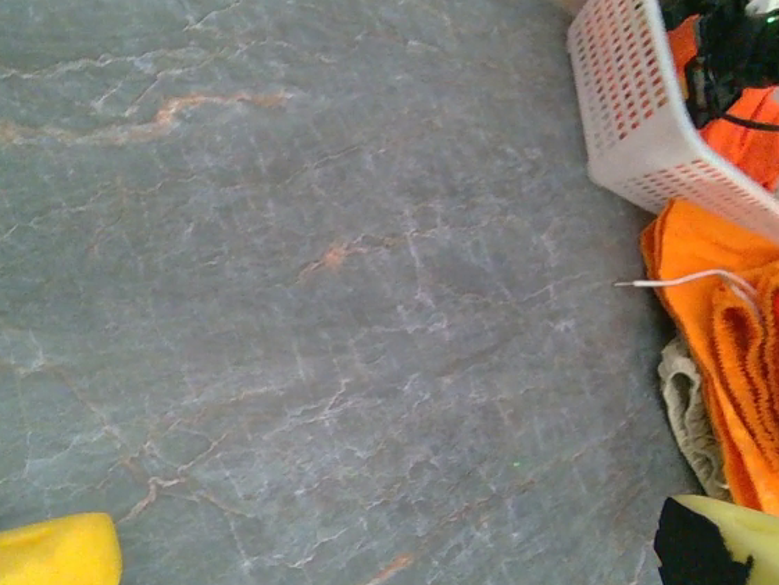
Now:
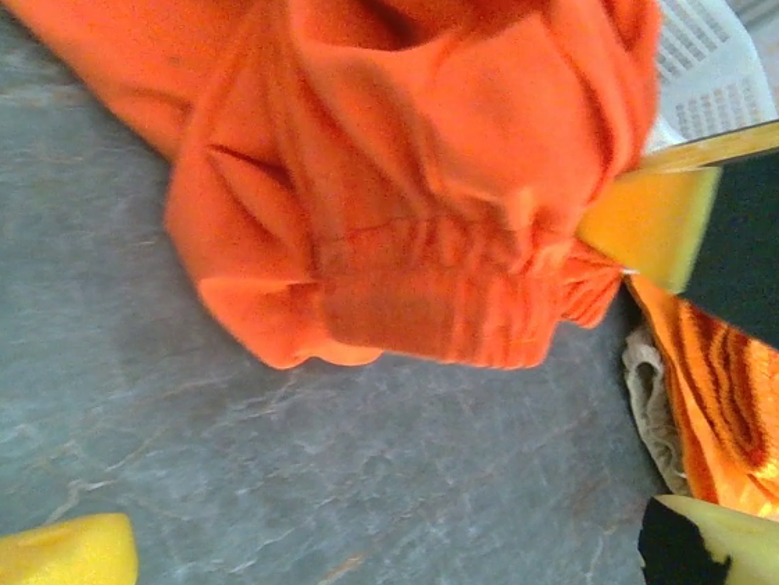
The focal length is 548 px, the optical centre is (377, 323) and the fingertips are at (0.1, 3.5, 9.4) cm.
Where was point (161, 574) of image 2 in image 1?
[229, 566]
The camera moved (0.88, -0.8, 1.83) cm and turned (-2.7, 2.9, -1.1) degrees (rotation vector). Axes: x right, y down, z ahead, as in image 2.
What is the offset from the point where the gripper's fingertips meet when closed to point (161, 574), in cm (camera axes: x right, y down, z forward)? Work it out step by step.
In image 1: (229, 566)
Lens distortion: small
Without the rotation = (229, 566) rotated by (2.7, -2.9, 1.1) degrees = (198, 536)
Parallax in y = 536 − 574 = -38 px
Pixels from centre = 536 − 323 = 213 px
Depth = (focal length × move down − pixels from centre × move ahead) ÷ parallax = (548 × (-0.8) − 213 × 1.83) ÷ (-38) = (-438.4 − 389.79) ÷ (-38) = -828.19 ÷ (-38) = 21.8 cm
Right of the camera ≈ -8.7 cm
Down from the camera ≈ 10.1 cm
From the fingertips = (right, down, depth) − fingertips = (-8.7, 10.1, 21.8) − (0.1, 3.5, 9.4) = (-8.8, 6.6, 12.4) cm
Between the fingers? no
